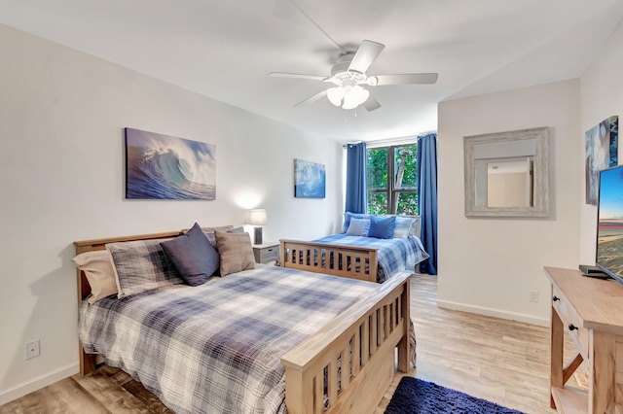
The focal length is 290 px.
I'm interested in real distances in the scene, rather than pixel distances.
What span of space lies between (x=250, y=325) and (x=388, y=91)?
2.54m

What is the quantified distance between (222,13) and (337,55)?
0.86 metres

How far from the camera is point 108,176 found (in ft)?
7.52

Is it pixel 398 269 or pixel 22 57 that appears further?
pixel 398 269

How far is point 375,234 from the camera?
15.2 feet

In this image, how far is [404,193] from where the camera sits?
527cm

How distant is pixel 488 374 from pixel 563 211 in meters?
1.75

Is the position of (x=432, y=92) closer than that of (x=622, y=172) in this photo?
No

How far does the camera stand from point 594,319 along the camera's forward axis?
1.01m

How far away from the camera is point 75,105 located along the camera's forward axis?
2.11 m

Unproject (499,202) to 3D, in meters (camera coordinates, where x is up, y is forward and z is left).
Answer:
(0.05, 2.96, -1.96)

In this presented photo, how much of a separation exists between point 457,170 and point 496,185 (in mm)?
417

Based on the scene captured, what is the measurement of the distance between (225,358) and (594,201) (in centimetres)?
281

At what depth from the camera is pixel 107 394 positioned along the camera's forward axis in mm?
1881

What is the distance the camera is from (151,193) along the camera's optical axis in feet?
8.36

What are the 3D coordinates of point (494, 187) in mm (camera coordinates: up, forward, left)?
(209, 2990, -1915)

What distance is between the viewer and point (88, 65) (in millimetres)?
2172

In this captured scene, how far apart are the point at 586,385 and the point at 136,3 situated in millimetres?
3647

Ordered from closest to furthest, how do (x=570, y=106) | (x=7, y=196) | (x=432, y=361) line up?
1. (x=7, y=196)
2. (x=432, y=361)
3. (x=570, y=106)

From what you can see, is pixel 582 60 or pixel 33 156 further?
pixel 582 60

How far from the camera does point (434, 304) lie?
3.38 metres

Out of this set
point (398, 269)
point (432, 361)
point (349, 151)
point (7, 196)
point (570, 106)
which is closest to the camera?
point (7, 196)

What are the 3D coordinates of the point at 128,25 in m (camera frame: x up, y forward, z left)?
(1.15, 1.81, 1.16)
